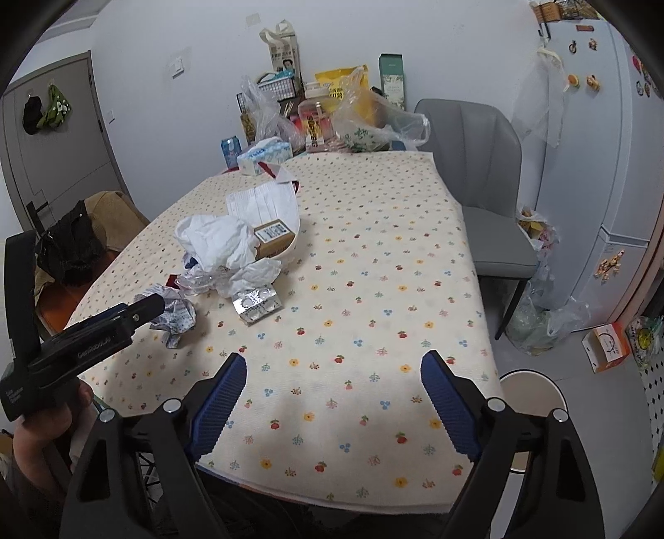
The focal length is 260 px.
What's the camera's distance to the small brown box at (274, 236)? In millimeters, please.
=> The depth is 259 mm.
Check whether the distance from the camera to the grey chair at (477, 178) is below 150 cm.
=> Yes
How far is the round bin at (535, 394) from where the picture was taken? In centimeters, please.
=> Estimated at 43.4 cm.
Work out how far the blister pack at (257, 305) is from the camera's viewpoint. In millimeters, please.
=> Depth: 232 mm.
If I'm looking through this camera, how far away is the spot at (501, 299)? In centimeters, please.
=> 105.8 cm.
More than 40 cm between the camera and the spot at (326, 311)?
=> No
